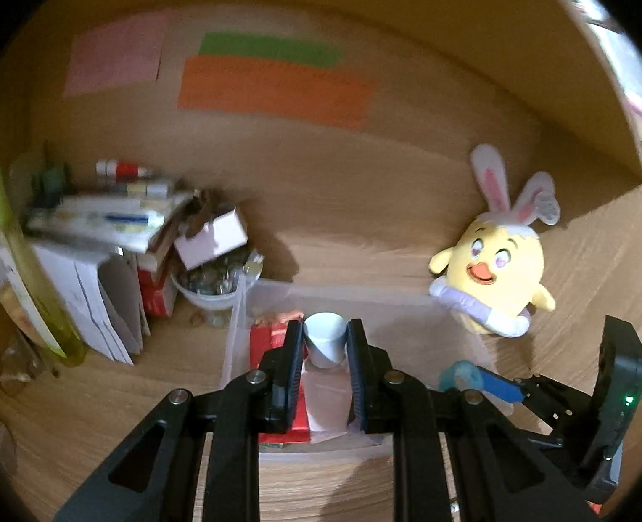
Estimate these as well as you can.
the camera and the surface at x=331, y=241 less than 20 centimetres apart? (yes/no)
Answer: no
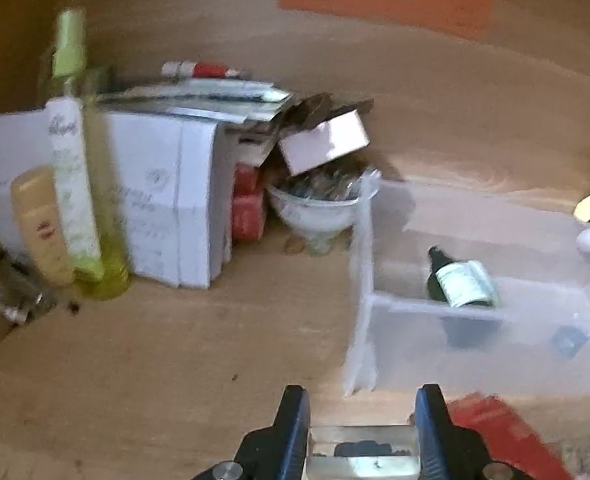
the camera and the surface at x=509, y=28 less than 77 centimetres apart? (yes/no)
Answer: yes
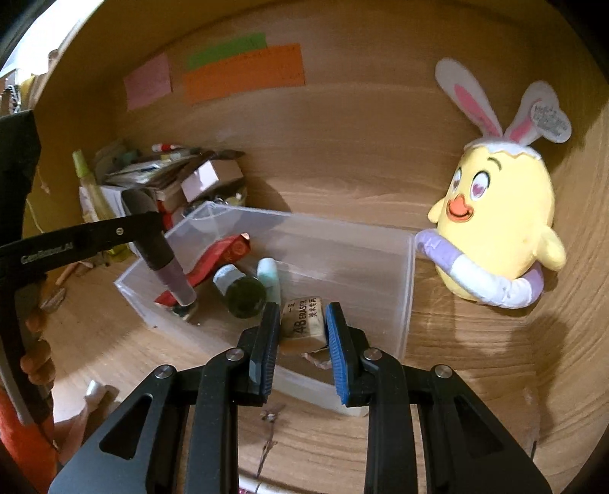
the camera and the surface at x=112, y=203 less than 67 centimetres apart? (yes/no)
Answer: yes
